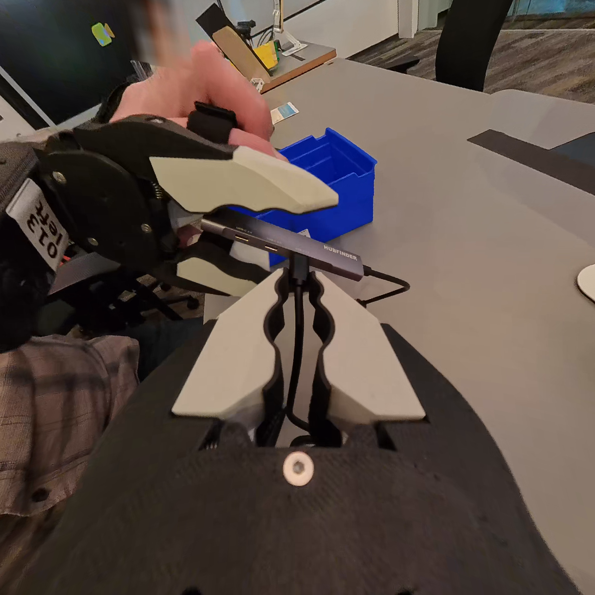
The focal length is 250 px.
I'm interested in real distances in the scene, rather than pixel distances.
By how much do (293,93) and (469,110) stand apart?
95.8 centimetres

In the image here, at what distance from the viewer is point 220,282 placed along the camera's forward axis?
0.17 m

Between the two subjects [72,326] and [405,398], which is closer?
[405,398]

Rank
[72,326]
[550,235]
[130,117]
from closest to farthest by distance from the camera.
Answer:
[130,117] → [550,235] → [72,326]

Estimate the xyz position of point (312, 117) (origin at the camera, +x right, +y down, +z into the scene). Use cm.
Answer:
(5.4, -64.4, 89.5)

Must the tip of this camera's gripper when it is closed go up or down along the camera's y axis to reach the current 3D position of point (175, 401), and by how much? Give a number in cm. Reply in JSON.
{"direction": "down", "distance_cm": 4.3}

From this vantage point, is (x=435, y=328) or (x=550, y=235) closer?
(x=435, y=328)

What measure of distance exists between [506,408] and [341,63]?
167.0 cm

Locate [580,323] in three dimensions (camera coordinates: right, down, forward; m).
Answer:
(0.275, 0.026, 0.243)

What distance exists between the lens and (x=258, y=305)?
10.2 cm

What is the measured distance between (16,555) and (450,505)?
395 millimetres

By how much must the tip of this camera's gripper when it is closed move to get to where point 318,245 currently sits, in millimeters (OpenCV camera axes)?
(13, -19, 11)

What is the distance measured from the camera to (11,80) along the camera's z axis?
8.134 feet

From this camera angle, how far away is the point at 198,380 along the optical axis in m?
0.07

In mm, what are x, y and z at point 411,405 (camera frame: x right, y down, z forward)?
(30, 29, 66)

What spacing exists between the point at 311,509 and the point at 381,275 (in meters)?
0.18

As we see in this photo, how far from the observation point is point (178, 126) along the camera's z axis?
11.3cm

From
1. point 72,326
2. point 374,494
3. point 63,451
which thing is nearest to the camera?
point 374,494

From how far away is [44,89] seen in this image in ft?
8.42

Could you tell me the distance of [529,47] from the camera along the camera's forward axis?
7.413 ft

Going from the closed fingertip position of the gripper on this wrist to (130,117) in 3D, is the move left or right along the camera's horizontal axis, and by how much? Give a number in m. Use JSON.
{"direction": "left", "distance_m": 0.075}

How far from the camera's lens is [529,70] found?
6.552ft

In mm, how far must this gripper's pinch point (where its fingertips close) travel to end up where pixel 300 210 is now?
38

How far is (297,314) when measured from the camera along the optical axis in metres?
0.14

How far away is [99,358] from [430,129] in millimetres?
802

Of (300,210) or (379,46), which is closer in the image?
(300,210)

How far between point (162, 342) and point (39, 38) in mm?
3834
